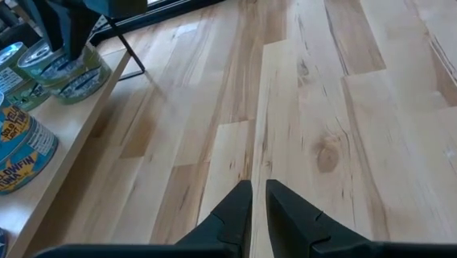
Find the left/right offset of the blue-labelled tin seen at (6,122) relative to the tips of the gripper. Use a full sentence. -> The sideways correction needed to align the end effector with the blue-labelled tin seen at (6,122) is 8.9 inches left.
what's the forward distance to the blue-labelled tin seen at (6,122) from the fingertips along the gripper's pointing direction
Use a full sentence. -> To be level with the blue-labelled tin seen at (6,122), the gripper must still advance 5.4 inches.
